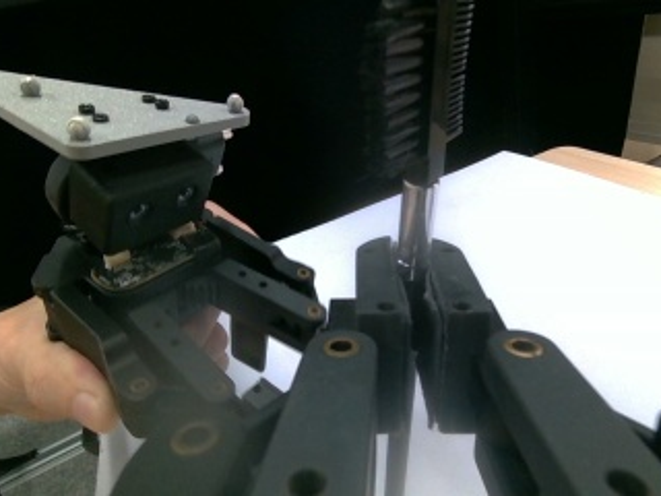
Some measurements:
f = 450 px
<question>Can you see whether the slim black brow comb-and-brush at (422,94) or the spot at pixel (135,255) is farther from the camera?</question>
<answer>The spot at pixel (135,255) is farther.</answer>
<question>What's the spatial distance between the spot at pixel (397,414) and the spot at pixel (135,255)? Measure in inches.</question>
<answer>roughly 5.2 in</answer>
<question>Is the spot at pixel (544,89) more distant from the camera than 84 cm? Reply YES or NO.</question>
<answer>YES.</answer>
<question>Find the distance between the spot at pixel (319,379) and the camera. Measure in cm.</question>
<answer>Its depth is about 6.2 cm.</answer>
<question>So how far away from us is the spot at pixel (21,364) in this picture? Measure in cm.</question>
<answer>The camera is 17.7 cm from the spot at pixel (21,364).</answer>
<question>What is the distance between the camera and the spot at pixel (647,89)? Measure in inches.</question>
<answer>Its depth is about 54.2 in.</answer>
